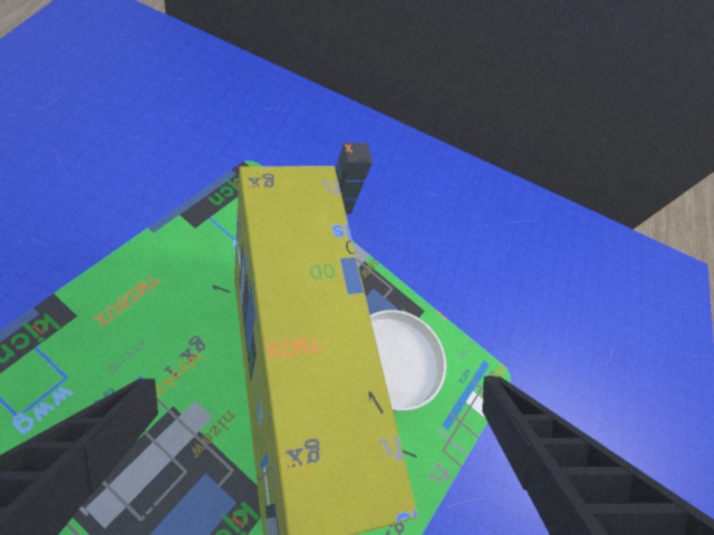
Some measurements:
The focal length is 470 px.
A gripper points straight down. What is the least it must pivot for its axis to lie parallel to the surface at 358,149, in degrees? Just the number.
90
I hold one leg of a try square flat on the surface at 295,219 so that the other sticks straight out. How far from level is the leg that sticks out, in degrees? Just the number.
90
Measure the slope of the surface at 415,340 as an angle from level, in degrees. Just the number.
0
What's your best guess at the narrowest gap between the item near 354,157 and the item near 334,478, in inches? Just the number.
3
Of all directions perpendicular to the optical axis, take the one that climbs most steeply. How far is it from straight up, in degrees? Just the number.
58
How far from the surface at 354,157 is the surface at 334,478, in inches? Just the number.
11
